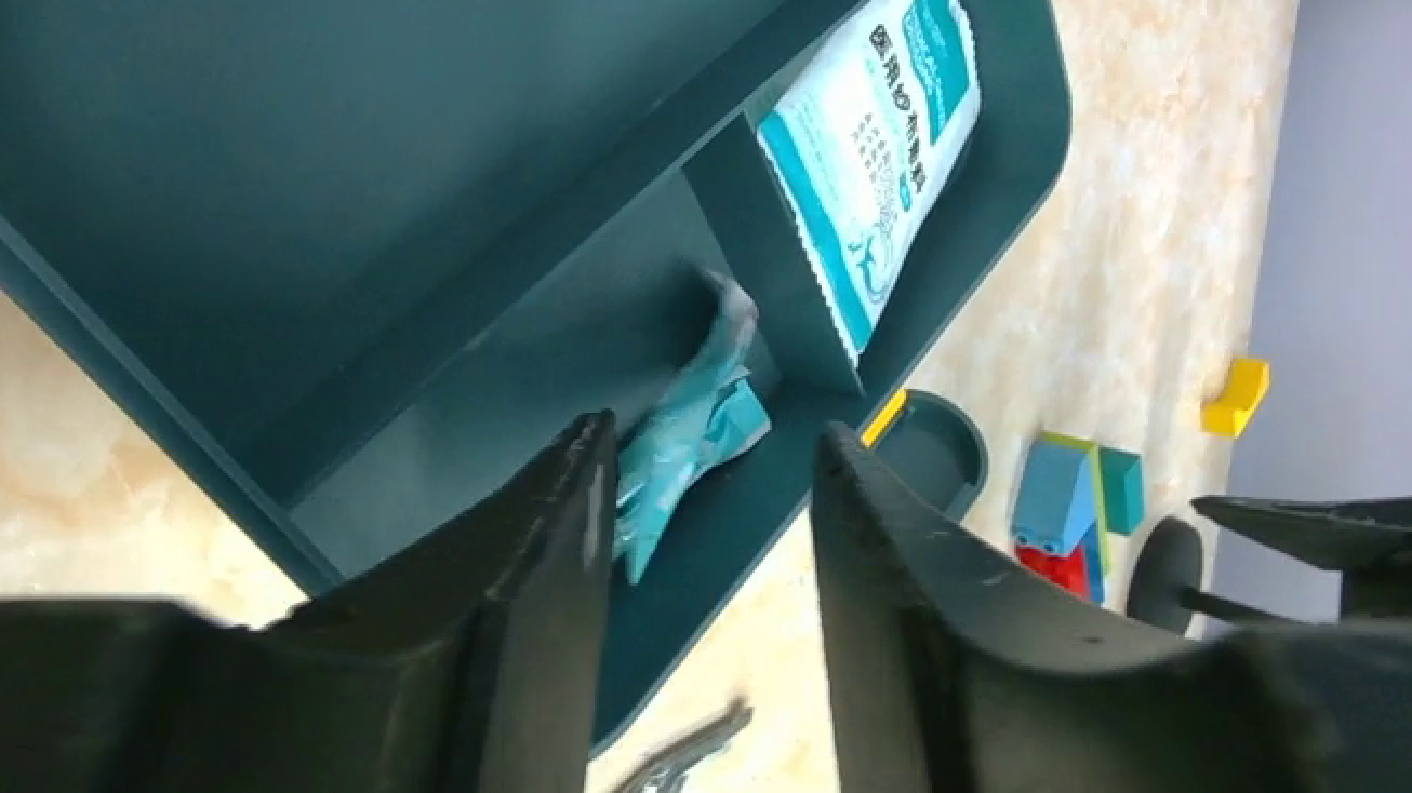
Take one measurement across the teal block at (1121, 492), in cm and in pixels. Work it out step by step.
Real size ≈ 5.6 cm
Edges: (1118, 451), (1125, 535)
Size in pixels = √((1125 − 1118)² + (535 − 451)²) = 84 px
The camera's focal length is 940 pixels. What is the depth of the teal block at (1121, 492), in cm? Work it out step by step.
Distance = focal length × real size / size in pixels = 940 × 5.6 / 84 = 62.7 cm
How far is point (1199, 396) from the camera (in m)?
0.728
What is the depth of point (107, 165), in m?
0.122
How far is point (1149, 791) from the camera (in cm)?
4.1
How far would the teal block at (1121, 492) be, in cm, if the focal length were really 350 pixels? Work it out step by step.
Distance = focal length × real size / size in pixels = 350 × 5.6 / 84 = 23.3 cm
